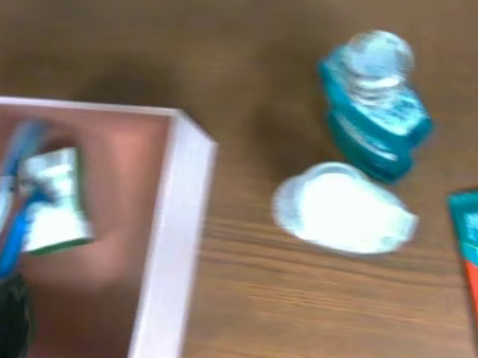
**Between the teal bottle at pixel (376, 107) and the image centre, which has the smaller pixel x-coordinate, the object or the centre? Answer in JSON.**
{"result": "the centre"}

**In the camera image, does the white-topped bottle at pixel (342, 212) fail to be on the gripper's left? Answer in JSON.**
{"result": "yes"}

